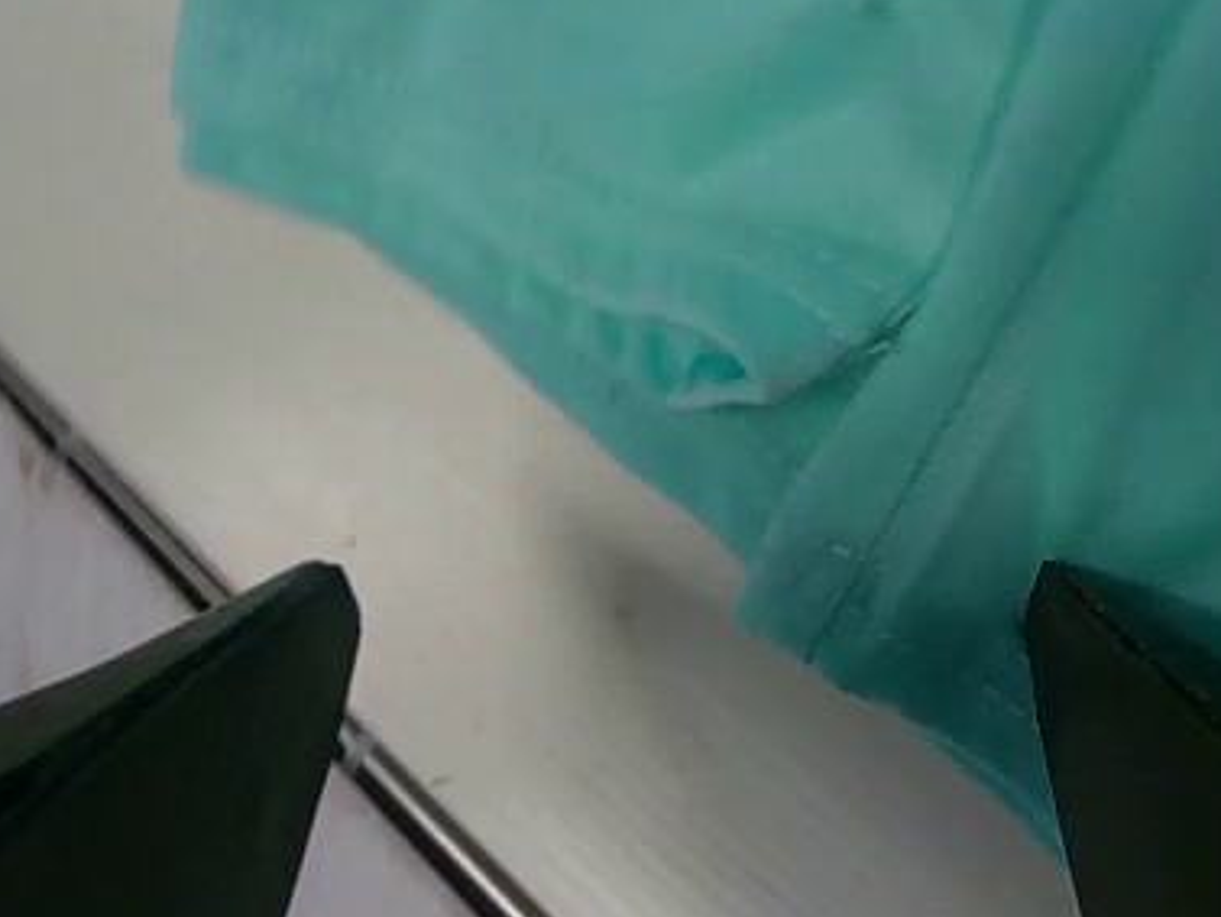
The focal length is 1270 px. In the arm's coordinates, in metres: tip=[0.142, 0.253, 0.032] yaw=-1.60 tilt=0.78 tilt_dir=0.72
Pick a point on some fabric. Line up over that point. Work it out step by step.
Fabric: pixel (1157, 121)
Going straight down, the gripper lands at: (769, 544)
Error right in the image ≈ 0.042 m
Error up in the image ≈ 0.055 m
Image right, in the arm's axes = (cos(yaw), sin(yaw)) = (cos(-1.60), sin(-1.60)) = (-0.029, -1.000)
Image up, in the arm's axes = (-sin(yaw), cos(yaw)) = (1.000, -0.029)
Move = error right × image right + error up × image up = 0.042 × (-0.029, -1.000) + 0.055 × (1.000, -0.029) = (0.054, -0.044) m
Target = tip + move = (0.142, 0.253) + (0.054, -0.044) = (0.196, 0.209) m
Distance to move = √(0.054² + (-0.044)²) = 0.070 m
Lined up before the move (within 0.02 m)? 0.070 ≥ 0.02, so no
